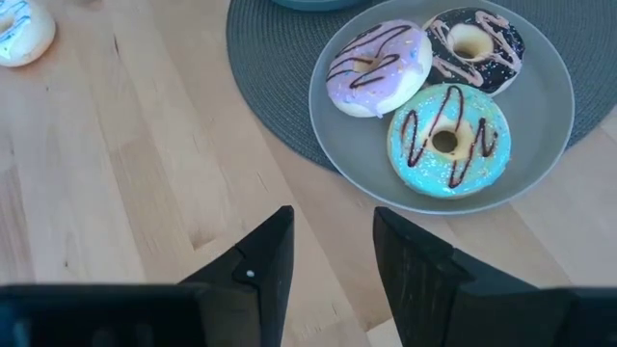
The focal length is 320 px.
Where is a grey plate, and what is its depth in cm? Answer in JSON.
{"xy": [536, 101], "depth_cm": 24.2}
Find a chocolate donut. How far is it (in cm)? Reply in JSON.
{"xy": [478, 46], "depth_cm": 24.6}
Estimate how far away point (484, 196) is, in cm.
22.0
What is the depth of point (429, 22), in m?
0.256
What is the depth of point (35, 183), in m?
0.310
